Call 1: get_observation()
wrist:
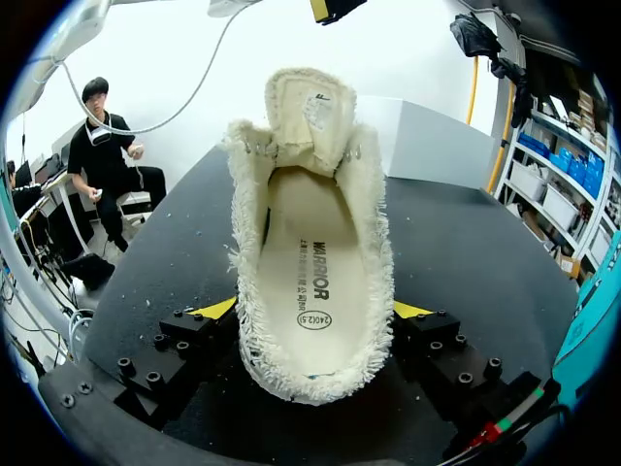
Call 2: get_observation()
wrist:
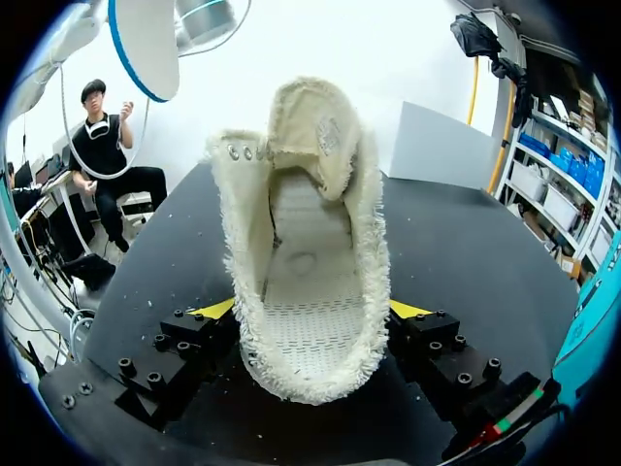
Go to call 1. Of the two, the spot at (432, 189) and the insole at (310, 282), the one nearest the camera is the insole at (310, 282).
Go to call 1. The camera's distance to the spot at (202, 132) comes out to 123.7 centimeters.
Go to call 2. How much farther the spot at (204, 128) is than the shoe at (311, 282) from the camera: 110.7 centimeters.
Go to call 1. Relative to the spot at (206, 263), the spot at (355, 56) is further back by 85.5 centimeters.
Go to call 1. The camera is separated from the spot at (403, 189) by 29.8 centimeters.
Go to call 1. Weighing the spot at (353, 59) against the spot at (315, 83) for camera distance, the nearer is the spot at (315, 83).
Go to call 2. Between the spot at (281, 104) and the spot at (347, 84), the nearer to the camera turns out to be the spot at (281, 104).
